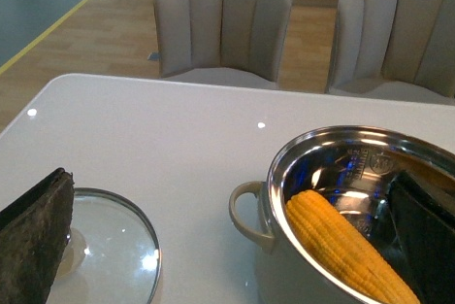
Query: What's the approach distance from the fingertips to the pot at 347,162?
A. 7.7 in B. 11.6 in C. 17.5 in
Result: B
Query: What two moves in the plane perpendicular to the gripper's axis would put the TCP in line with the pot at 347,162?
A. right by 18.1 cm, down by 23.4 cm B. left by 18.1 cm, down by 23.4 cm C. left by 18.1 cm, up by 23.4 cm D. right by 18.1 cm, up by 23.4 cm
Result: A
